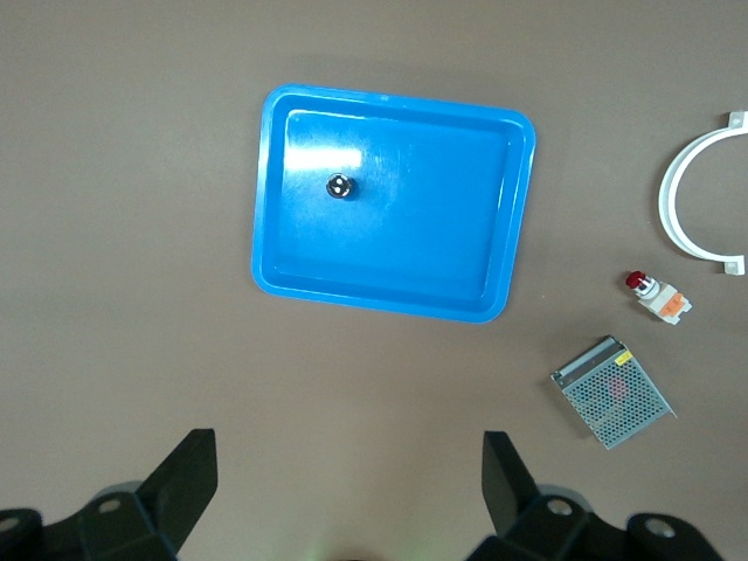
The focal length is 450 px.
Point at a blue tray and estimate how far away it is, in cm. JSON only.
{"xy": [418, 242], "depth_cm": 60.1}
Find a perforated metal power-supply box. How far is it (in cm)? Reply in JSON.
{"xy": [605, 385], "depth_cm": 58.8}
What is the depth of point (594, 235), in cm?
58.8
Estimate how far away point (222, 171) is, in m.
0.599
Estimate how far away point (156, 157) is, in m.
0.599
